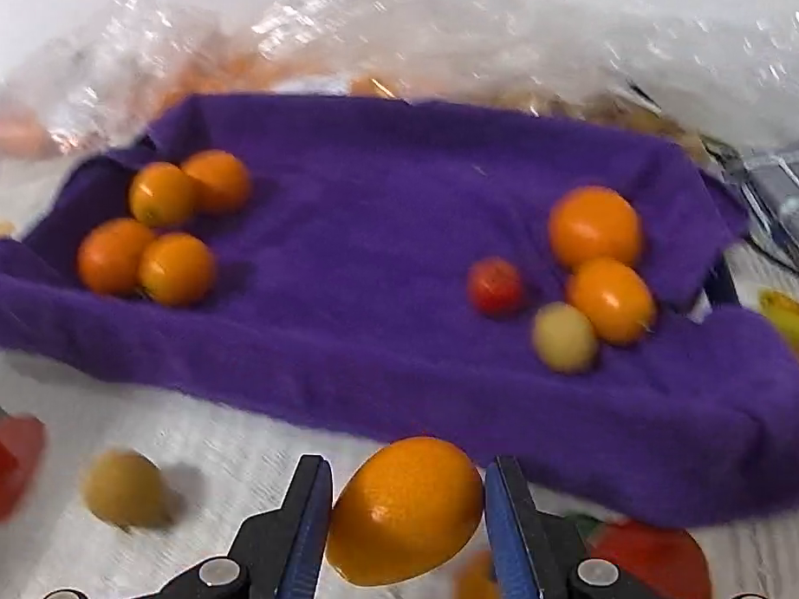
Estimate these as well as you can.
Not the length, the width: how wide is the small red fruit at x=495, y=283 (centimeters)? Answer in JSON. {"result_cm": 2.3}
Find the distance between the grey checked cloth at x=798, y=190 and the camera. Use centimeters. Answer in JSON. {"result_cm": 24.6}
